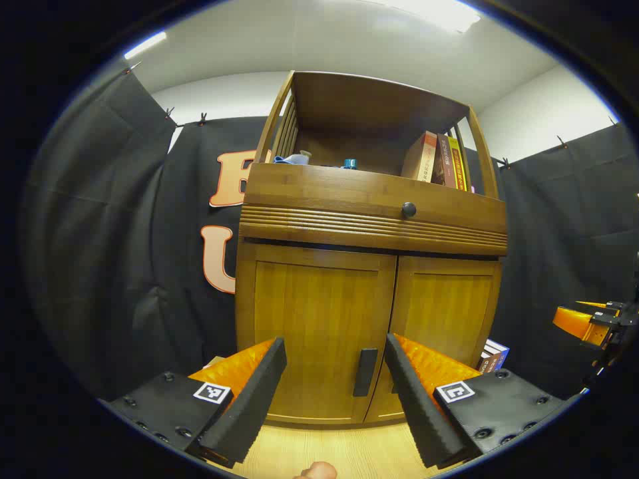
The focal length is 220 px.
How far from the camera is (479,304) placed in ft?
1.14

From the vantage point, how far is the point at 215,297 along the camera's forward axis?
86.8 centimetres

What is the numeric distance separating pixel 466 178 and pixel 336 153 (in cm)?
51.7

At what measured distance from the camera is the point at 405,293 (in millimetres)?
352

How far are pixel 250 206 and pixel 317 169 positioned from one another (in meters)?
0.14

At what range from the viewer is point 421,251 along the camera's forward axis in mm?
361

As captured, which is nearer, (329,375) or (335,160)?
(329,375)

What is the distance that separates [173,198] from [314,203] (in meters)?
0.88

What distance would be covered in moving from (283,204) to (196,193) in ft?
2.58

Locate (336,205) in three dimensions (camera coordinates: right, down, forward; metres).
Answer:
(0.028, -0.065, 0.356)

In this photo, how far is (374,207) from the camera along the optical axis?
1.174ft

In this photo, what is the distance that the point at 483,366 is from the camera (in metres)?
0.32

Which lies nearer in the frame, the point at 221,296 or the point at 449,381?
the point at 449,381

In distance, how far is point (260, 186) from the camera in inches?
14.07

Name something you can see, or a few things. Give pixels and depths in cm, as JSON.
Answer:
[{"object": "brown wooden double-door shoe cabinet", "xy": [369, 293], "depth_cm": 35.4}]

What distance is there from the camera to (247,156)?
89.4 cm

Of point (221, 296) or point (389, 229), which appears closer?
point (389, 229)

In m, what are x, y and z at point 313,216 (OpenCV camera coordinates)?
(-0.011, -0.043, 0.351)
